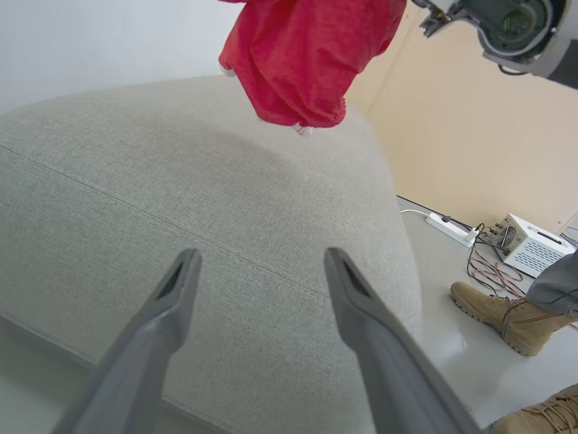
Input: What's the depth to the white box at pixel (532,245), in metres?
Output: The white box at pixel (532,245) sits about 1.226 m away.
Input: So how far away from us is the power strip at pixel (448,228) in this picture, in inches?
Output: About 54.5 in from the camera.
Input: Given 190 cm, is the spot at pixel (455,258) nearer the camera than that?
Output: yes
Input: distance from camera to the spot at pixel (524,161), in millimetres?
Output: 1335 mm, roughly.
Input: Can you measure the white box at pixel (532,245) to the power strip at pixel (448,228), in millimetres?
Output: approx 292 mm
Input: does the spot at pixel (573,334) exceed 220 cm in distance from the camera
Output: no
